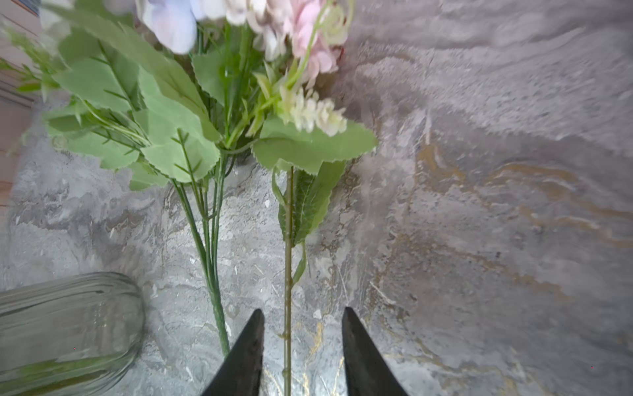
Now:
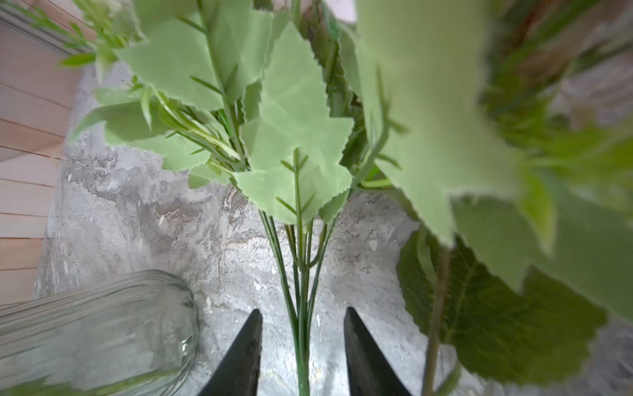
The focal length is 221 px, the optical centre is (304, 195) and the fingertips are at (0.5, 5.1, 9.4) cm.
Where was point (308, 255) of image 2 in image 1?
[206, 209]
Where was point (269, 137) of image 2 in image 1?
[157, 121]
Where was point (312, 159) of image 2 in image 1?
[191, 135]
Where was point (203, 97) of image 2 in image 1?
[115, 102]
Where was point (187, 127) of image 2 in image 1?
[109, 124]
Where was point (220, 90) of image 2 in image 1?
[126, 98]
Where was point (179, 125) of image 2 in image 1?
[102, 123]
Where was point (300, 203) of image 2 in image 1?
[191, 166]
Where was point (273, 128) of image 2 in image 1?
[158, 115]
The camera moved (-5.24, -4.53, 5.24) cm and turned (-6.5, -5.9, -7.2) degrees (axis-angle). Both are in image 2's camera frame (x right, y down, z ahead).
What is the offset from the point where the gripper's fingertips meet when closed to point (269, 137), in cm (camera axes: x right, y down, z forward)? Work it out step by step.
Match in image 1: (157, 121)
Lens distortion: small
With the camera's turn undone = (157, 121) rotated by (6.5, 5.9, 7.2) degrees = (193, 81)
Parallax in x = 193 − 269 = -76 px
Pixels from centre = 193 − 304 = -111 px
Depth = (focal length × move right − pixels from centre × move ahead) / parallax = (221 × (-5.24) − (-111) × 5.24) / (-76) = (-1158.04 − (-581.64)) / (-76) = -576.4 / (-76) = 7.6 cm
Right of the camera = (x − centre x) × depth / focal length = (269 − 304) × 7.6 / 221 = -1.2 cm
Down from the camera = (y − centre y) × depth / focal length = (137 − 195) × 7.6 / 221 = -2.0 cm
From the fingertips = (right, down, depth) − fingertips = (-1.2, -2.0, 7.6) − (0.5, 5.1, 9.4) = (-1.7, -7.1, -1.8) cm
Would closing now pinch that exact spot? no
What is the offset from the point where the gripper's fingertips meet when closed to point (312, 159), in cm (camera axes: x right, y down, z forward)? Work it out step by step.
Match in image 1: (191, 135)
Lens distortion: small
With the camera's turn undone = (191, 135) rotated by (6.5, 5.9, 7.2) degrees = (224, 98)
Parallax in x = 224 − 312 = -88 px
Pixels from centre = 224 − 304 = -80 px
Depth = (focal length × move right − pixels from centre × move ahead) / parallax = (221 × (-5.24) − (-80) × 5.24) / (-88) = (-1158.04 − (-419.2)) / (-88) = -738.84 / (-88) = 8.4 cm
Right of the camera = (x − centre x) × depth / focal length = (312 − 304) × 8.4 / 221 = 0.3 cm
Down from the camera = (y − centre y) × depth / focal length = (159 − 195) × 8.4 / 221 = -1.4 cm
From the fingertips = (right, down, depth) − fingertips = (0.3, -1.4, 8.4) − (0.5, 5.1, 9.4) = (-0.2, -6.5, -1.0) cm
Would closing now pinch that exact spot? no
